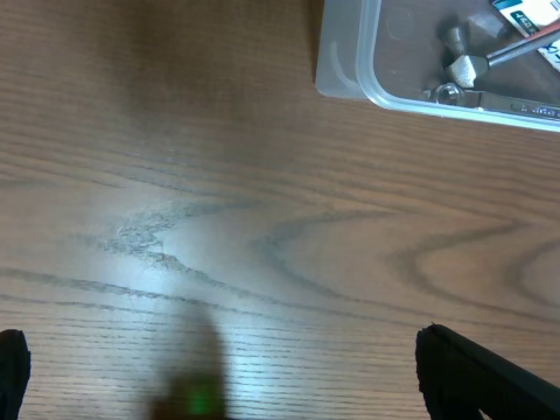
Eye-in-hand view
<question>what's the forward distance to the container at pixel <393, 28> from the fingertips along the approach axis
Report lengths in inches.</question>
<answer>Roughly 8.3 in ahead of the tips.</answer>
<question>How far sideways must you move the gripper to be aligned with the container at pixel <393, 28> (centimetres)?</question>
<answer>Maybe 10.7 cm right.</answer>
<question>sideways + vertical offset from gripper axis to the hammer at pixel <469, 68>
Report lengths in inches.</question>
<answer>The gripper should go 6.3 in right and 1.8 in up.</answer>
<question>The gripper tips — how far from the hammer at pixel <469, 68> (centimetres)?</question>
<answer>Around 26.1 cm, I'd say.</answer>
